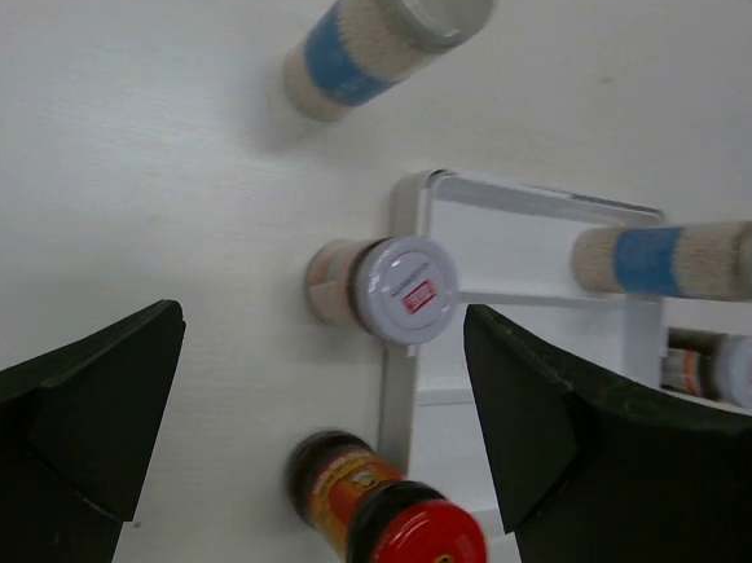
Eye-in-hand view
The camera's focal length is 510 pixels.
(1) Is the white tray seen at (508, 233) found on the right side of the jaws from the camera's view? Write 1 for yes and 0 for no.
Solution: 1
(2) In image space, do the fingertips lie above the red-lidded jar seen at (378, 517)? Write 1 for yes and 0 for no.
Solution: 1
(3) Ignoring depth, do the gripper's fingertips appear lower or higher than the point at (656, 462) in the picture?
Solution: higher
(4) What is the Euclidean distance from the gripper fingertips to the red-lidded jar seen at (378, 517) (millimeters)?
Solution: 152 mm
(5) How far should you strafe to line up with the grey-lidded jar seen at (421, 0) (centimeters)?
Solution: right: 4.1 cm
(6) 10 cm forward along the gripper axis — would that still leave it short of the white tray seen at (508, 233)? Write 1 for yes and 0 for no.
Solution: 1
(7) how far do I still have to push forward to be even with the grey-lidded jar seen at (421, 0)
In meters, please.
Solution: 0.148 m
